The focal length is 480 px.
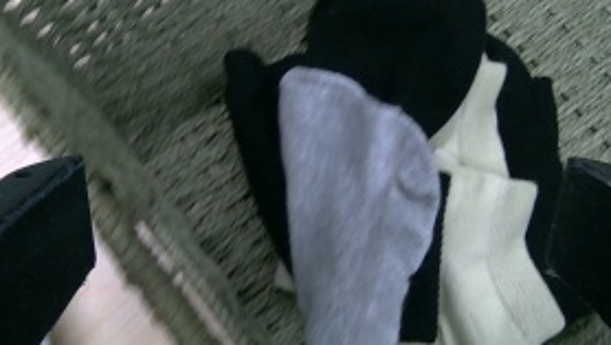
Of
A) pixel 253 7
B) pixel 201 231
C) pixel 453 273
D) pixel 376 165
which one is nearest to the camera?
pixel 376 165

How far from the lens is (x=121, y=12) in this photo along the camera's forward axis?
19.8cm

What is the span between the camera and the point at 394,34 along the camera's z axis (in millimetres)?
208

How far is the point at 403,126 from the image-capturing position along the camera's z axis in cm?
14.4

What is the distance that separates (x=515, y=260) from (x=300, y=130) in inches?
4.28

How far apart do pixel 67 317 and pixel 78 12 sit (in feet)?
0.445

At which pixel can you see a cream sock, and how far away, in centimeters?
[484,282], 19.3 centimeters

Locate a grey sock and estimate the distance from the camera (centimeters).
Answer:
(357, 229), 13.8 centimeters

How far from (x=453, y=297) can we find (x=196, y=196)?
0.121m

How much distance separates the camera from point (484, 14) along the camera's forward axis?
0.205m

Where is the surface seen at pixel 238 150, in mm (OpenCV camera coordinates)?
(-29, -10, 206)

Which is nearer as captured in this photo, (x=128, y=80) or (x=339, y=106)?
(x=339, y=106)

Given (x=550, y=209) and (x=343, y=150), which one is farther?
(x=550, y=209)

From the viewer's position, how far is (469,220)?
0.191 metres

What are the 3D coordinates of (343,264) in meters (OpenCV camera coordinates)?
(0.011, 0.027, 0.138)

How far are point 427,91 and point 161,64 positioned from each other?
12.8cm

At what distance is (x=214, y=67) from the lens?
0.233 meters

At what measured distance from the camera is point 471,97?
200 millimetres

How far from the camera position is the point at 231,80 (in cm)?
19.2
